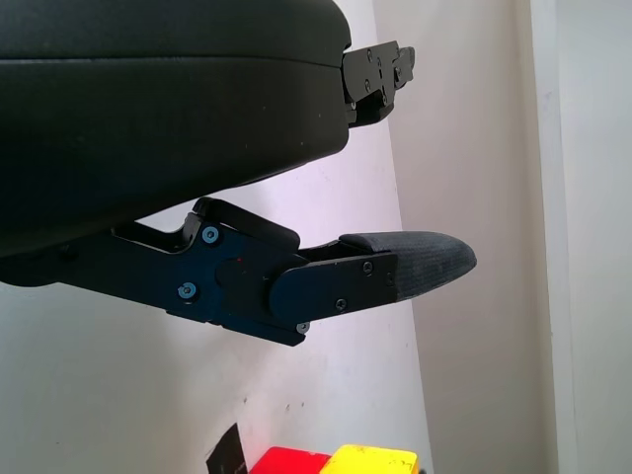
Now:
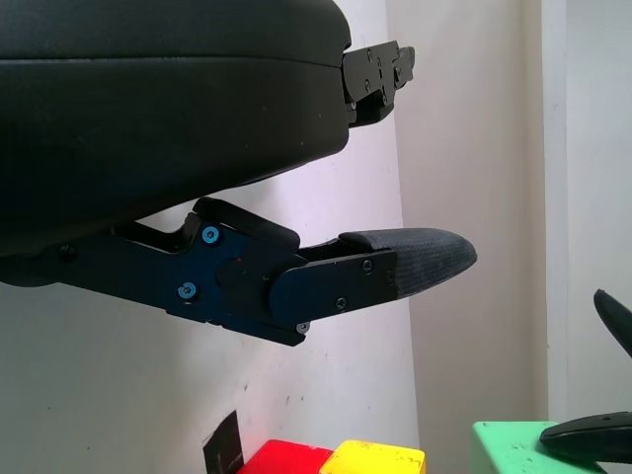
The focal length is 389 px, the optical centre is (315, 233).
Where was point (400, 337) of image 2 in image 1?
[403, 336]
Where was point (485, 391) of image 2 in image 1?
[490, 386]
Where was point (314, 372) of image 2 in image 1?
[314, 379]
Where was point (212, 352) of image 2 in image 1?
[211, 369]
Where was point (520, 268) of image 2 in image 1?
[521, 264]
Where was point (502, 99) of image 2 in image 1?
[496, 96]
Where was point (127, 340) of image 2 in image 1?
[127, 366]
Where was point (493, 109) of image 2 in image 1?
[487, 107]
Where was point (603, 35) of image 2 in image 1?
[597, 27]
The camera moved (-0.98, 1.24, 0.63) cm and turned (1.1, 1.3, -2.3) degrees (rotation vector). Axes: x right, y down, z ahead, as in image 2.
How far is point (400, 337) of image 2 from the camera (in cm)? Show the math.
Same point in image 1: (403, 336)
Lens distortion: small
With the camera's turn undone = (403, 336) rotated by (-1.1, -1.3, 2.3) degrees = (390, 347)
Disparity in x = 390 - 400 = -10 px
Pixels from centre = 390 - 315 = 75 px
Depth = (focal length * move right - pixels from centre * move ahead) / disparity = (389 * (-0.98) - 75 * 0.63) / (-10) = (-381.22 - 47.25) / (-10) = -428.47 / (-10) = 42.8 cm
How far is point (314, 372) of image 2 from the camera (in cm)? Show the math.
Same point in image 1: (314, 379)
Lens distortion: small
With the camera's turn undone = (314, 379) rotated by (-1.1, -1.3, 2.3) degrees = (299, 387)
Disparity in x = 299 - 314 = -15 px
Pixels from centre = 299 - 315 = -16 px
Depth = (focal length * move right - pixels from centre * move ahead) / disparity = (389 * (-0.98) - (-16) * 0.63) / (-15) = (-381.22 - (-10.08)) / (-15) = -371.14 / (-15) = 24.7 cm
